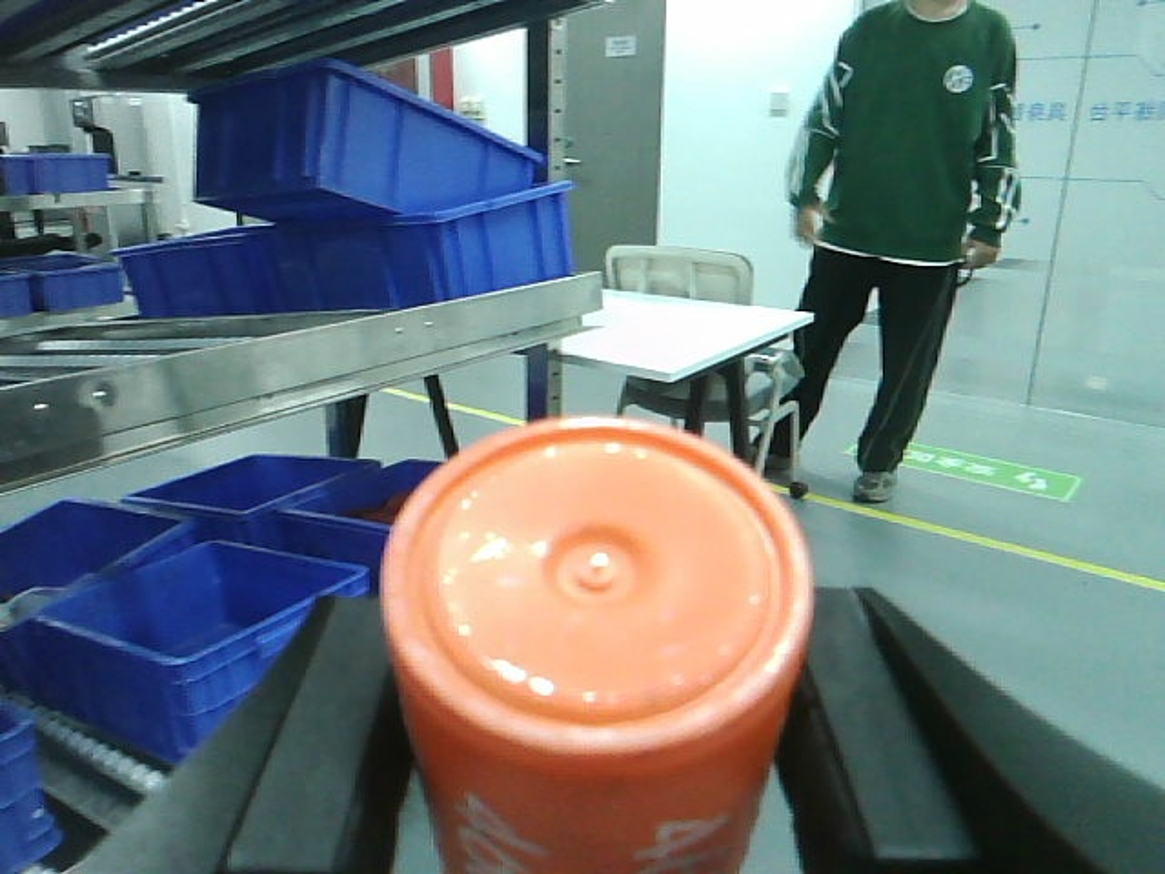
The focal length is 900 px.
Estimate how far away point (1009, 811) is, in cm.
7.3
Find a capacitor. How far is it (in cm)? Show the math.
Location: (599, 603)
Edge pixels: (388, 645), (807, 645)
Apparent span = 807 - 388 = 419 px
True span ≈ 4.0 cm
Depth = focal length × true span / apparent span = 900 × 4.0 / 419 = 8.6 cm
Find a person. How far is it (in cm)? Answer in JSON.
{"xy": [911, 203], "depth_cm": 292.2}
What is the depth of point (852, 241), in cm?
304.1
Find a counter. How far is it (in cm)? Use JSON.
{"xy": [683, 332], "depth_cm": 238.4}
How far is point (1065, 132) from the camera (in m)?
3.978
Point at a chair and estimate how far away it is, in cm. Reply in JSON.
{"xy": [678, 274], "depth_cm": 286.7}
